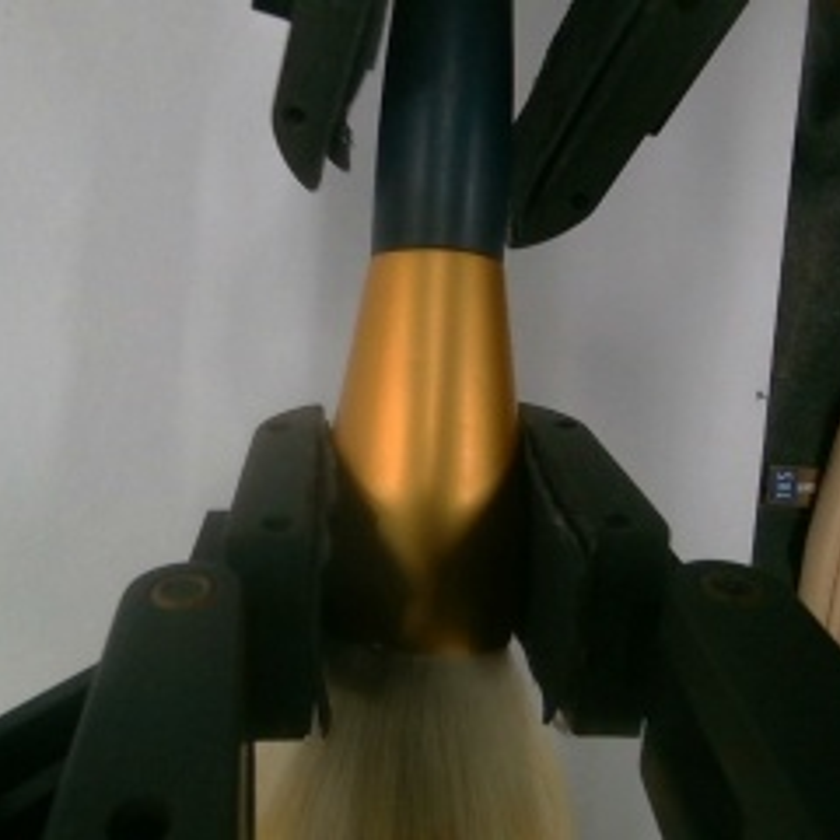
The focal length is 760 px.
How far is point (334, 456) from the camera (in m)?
0.082
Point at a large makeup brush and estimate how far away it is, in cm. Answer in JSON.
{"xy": [428, 768], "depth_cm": 6.8}
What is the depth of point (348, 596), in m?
0.077
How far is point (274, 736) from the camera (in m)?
0.066
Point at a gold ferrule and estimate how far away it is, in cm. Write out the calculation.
Location: (421, 589)
Endpoints: (421, 250), (421, 649)
Apparent size = 649 - 250 = 399 px
Actual size ~ 4.0 cm
Distance = focal length * actual size / apparent size = 760 * 4.0 / 399 = 7.6 cm
